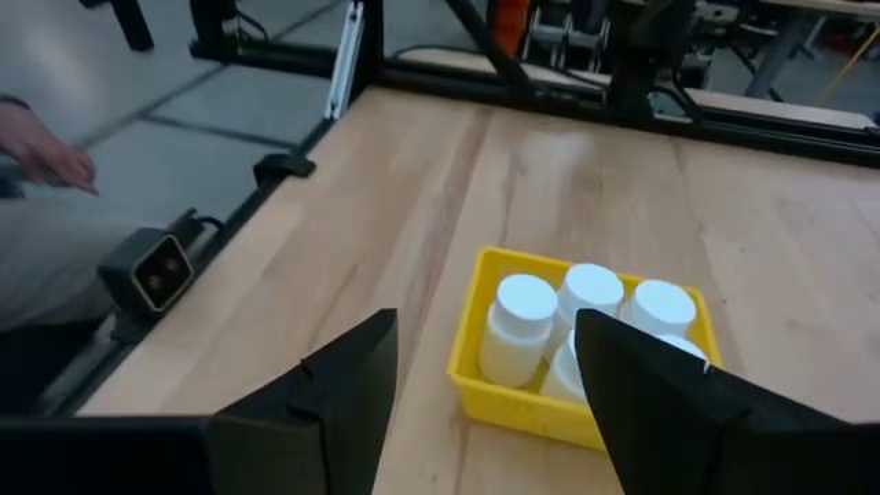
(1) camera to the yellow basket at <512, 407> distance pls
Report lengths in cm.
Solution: Approximately 25.7 centimetres.
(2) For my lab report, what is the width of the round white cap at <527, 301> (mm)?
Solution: Somewhere near 35 millimetres.
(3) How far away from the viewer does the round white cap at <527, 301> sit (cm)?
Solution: The depth is 26.5 centimetres.
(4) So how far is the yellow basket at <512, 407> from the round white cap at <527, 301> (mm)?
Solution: Around 61 millimetres, point to point.
